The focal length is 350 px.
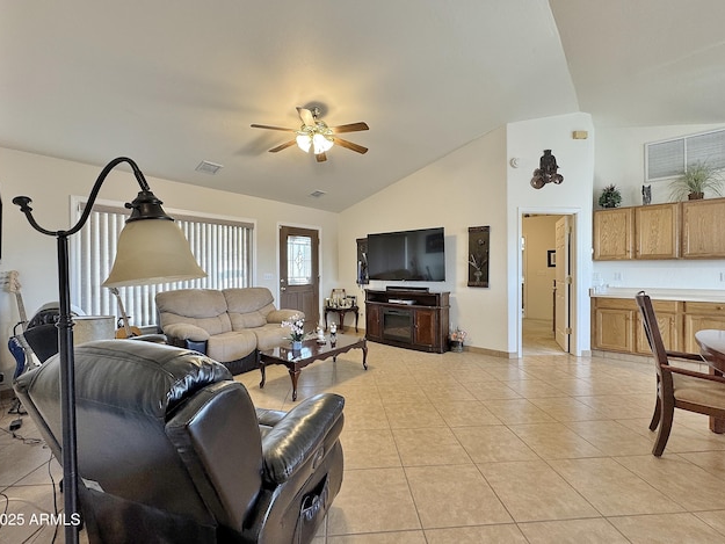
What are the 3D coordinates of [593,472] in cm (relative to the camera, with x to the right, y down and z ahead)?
(138, 120, 210)

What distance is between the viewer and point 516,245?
4722 mm

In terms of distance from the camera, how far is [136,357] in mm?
998

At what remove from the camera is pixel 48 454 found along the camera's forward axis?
7.77 feet

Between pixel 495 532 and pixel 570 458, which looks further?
pixel 570 458

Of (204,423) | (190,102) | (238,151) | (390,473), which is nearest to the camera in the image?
(204,423)

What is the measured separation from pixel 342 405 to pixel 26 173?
4237 millimetres

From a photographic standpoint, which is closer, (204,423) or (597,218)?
(204,423)

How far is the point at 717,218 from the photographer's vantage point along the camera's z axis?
4.10m

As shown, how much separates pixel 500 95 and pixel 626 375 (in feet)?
11.4

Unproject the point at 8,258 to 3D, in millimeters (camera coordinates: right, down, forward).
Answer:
(-3566, -140, 3487)

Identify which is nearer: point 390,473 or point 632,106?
point 390,473

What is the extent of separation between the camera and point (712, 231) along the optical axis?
13.6 ft

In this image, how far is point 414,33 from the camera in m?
2.85

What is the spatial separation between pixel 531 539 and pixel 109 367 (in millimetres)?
1879

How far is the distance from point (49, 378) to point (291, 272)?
5.22 meters

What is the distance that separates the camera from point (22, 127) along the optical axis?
10.4 ft

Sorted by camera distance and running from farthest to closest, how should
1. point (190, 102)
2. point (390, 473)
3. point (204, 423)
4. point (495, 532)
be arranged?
point (190, 102), point (390, 473), point (495, 532), point (204, 423)

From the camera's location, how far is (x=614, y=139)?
493 centimetres

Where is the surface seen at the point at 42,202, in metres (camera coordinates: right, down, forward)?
(-3.40, -0.74, 3.67)

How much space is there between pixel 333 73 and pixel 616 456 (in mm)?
3664

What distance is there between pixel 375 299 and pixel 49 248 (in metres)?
4.27

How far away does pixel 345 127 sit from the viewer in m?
3.28
